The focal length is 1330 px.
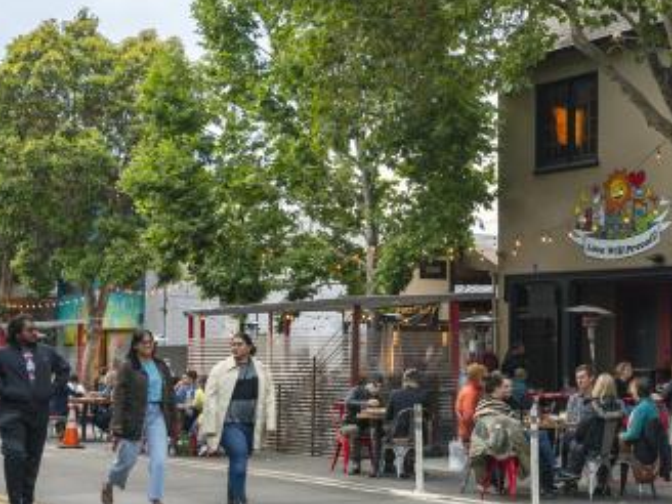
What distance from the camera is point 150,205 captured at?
3178 centimetres

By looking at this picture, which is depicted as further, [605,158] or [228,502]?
[605,158]

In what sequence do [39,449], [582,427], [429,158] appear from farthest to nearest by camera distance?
[429,158], [582,427], [39,449]

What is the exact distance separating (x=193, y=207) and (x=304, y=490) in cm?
1630

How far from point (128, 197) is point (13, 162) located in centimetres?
331

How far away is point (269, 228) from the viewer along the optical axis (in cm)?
2918

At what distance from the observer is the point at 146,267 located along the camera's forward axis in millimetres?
36799

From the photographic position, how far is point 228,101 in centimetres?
2989

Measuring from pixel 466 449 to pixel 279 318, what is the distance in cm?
968

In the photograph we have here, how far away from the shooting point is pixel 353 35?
19.1 m

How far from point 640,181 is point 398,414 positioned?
8123 millimetres

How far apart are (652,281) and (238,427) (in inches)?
489

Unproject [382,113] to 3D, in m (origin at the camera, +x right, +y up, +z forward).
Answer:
(0.87, 2.61, 25.19)

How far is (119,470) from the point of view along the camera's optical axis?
13.9 meters

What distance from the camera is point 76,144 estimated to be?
37.6 meters

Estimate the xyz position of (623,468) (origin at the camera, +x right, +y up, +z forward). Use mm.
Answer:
(3360, -2538, 15398)

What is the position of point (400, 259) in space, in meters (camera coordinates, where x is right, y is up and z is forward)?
(1.29, -0.14, 26.73)

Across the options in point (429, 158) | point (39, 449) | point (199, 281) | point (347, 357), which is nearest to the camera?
point (39, 449)

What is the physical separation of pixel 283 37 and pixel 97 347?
500 inches

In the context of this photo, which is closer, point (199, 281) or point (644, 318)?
point (644, 318)

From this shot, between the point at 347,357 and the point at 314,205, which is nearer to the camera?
the point at 347,357

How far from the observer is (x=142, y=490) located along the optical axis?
16.0 metres

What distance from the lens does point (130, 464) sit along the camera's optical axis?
13.8 m
